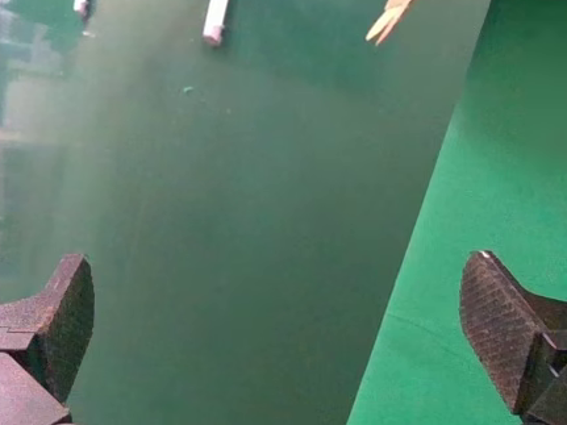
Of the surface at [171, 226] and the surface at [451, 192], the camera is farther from the surface at [171, 226].
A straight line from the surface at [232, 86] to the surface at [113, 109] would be 0.61 metres long.
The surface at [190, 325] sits 1.73 metres from the camera.
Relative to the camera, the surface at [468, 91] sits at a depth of 0.36 metres.
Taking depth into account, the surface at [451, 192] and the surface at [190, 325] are 1.46 metres apart.
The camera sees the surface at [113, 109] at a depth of 2.01 metres.
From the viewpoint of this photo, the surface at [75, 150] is 2.19 metres away.
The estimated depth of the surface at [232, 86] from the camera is 1.61 metres.
